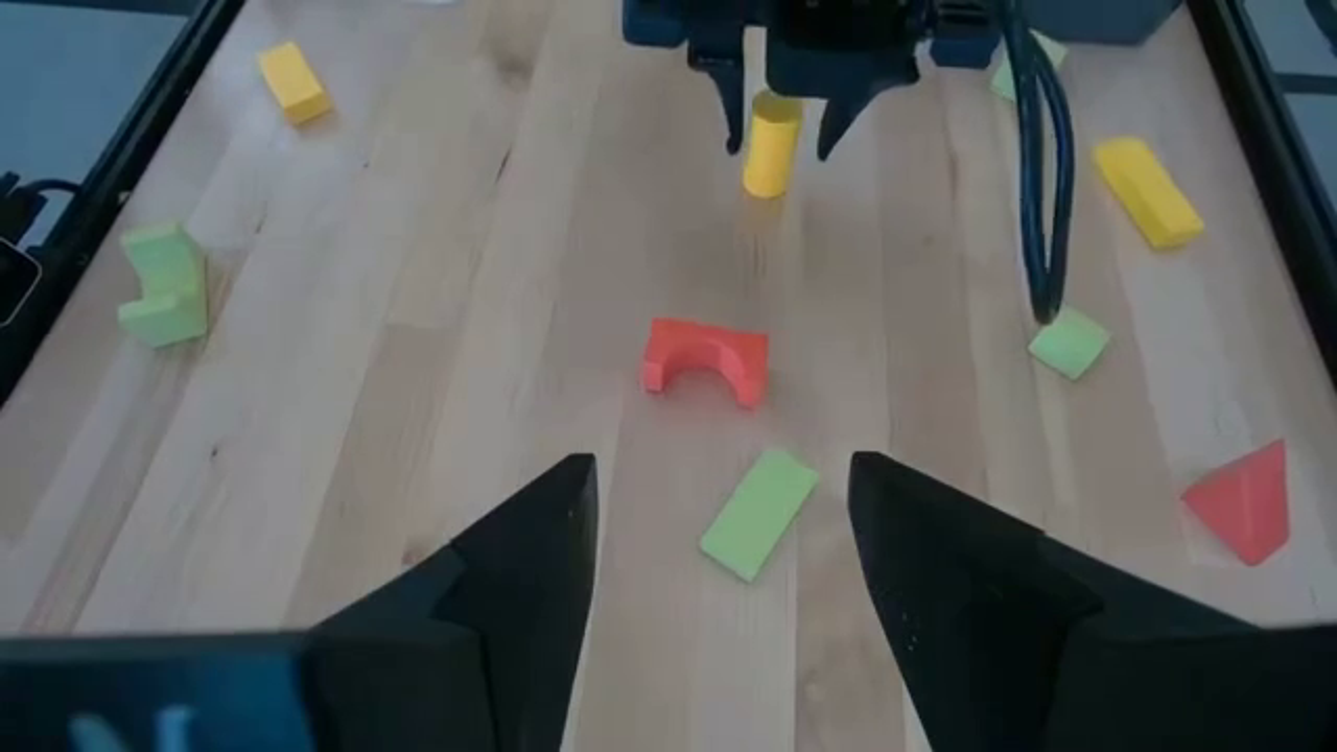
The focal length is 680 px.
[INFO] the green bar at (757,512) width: 29mm
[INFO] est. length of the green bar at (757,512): 63mm
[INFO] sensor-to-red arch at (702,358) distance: 360mm
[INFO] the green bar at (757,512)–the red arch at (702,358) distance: 86mm
